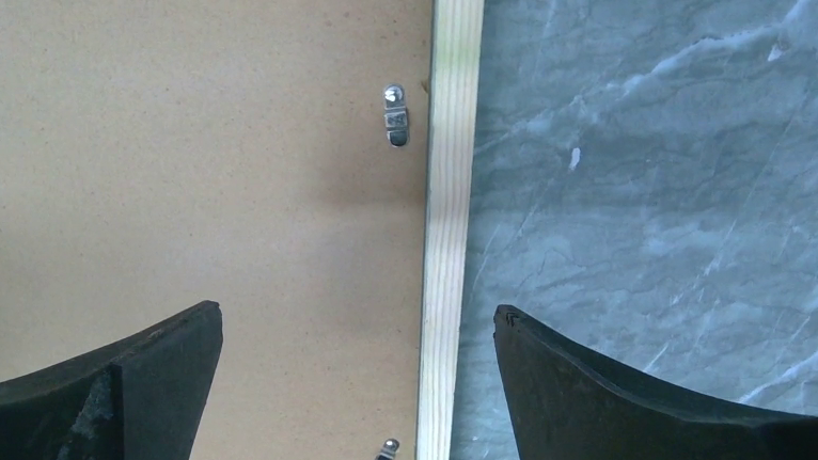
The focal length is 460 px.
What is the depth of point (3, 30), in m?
0.193
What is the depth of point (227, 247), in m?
0.219
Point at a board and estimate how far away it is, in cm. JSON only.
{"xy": [159, 168], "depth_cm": 20.8}
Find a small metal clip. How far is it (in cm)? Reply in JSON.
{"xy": [394, 98], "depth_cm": 18.3}
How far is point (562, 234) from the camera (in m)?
0.196
